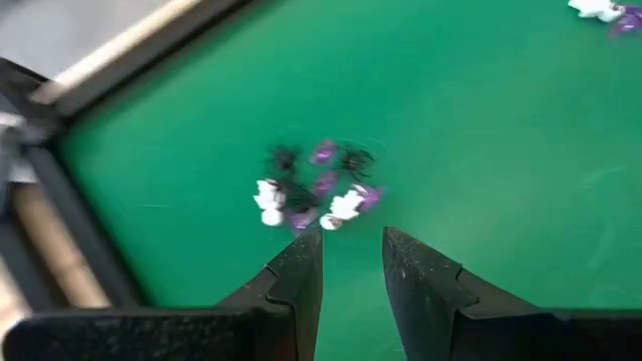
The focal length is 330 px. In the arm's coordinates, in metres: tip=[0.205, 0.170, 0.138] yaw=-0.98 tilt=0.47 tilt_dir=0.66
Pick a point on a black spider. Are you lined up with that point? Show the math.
Black spider: pixel (355, 160)
Going straight down, the gripper lands at: (344, 230)
Gap right in the picture ≈ 0.009 m
Gap up in the picture ≈ 0.054 m
Picture right, in the arm's axes = (cos(yaw), sin(yaw)) = (cos(-0.98), sin(-0.98)) = (0.557, -0.830)
Picture up, in the arm's axes = (-sin(yaw), cos(yaw)) = (0.830, 0.557)
Move = gap right × picture right + gap up × picture up = 0.009 × (0.557, -0.830) + 0.054 × (0.830, 0.557) = (0.050, 0.023) m
New position = tip + move = (0.205, 0.170) + (0.050, 0.023) = (0.255, 0.193) m
Length of the move = √(0.050² + 0.023²) = 0.055 m
Lined up (within 0.02 m)? 0.055 ≥ 0.02, so no
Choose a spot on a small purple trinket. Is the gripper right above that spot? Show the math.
Small purple trinket: pixel (324, 153)
Going straight down, the gripper lands at: (344, 230)
Gap right in the picture ≈ -0.015 m
Gap up in the picture ≈ 0.060 m
Picture right, in the arm's axes = (cos(yaw), sin(yaw)) = (cos(-0.98), sin(-0.98)) = (0.557, -0.830)
Picture up, in the arm's axes = (-sin(yaw), cos(yaw)) = (0.830, 0.557)
Move = gap right × picture right + gap up × picture up = -0.015 × (0.557, -0.830) + 0.060 × (0.830, 0.557) = (0.041, 0.046) m
New position = tip + move = (0.205, 0.170) + (0.041, 0.046) = (0.246, 0.216) m
Length of the move = √(0.041² + 0.046²) = 0.062 m
Lined up (within 0.02 m)? 0.062 ≥ 0.02, so no
